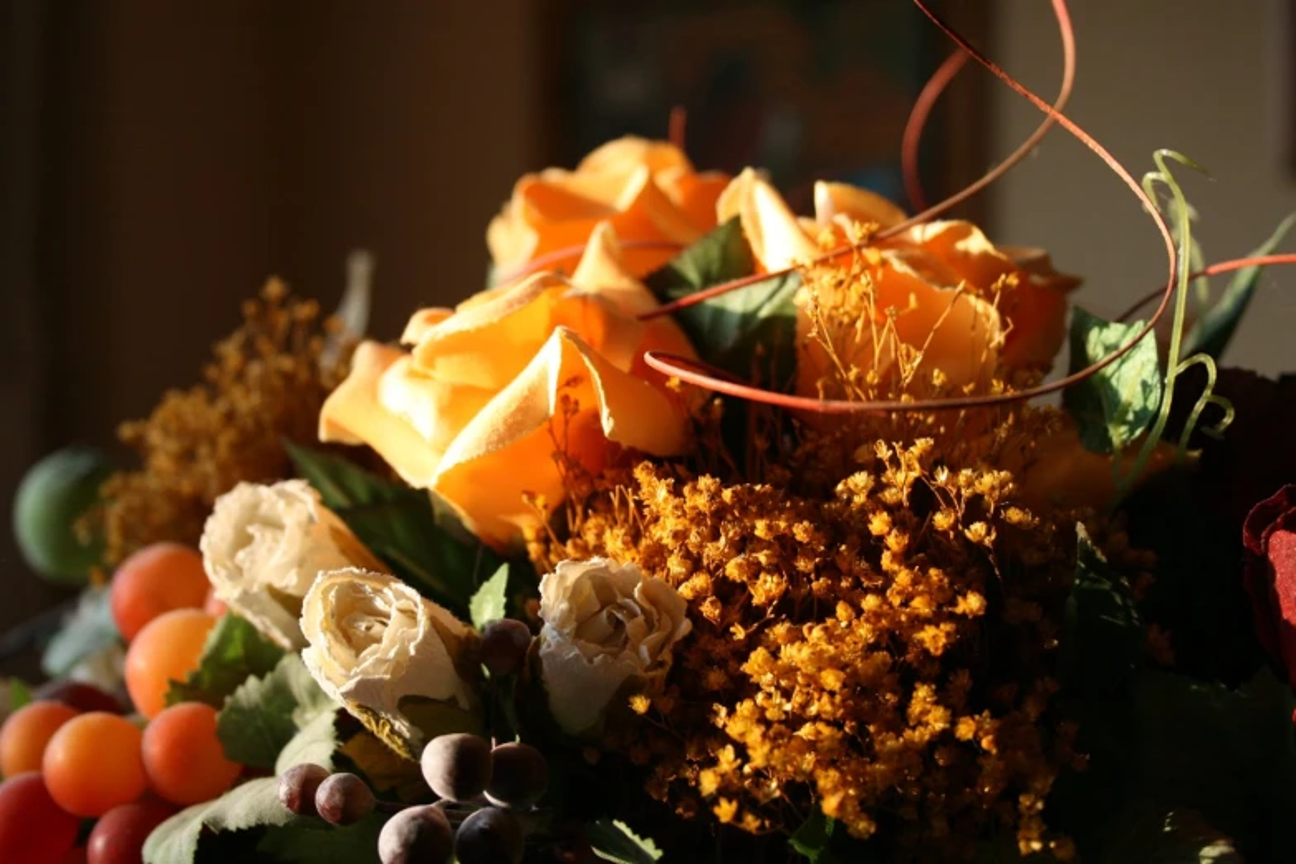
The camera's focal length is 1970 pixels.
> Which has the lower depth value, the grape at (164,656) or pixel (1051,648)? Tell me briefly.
Pixel (1051,648) sits closer.
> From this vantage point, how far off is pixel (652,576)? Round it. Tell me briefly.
13 inches.
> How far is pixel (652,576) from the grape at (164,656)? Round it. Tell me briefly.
About 5 inches.
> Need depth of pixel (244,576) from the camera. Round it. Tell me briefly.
I'd say 15 inches.
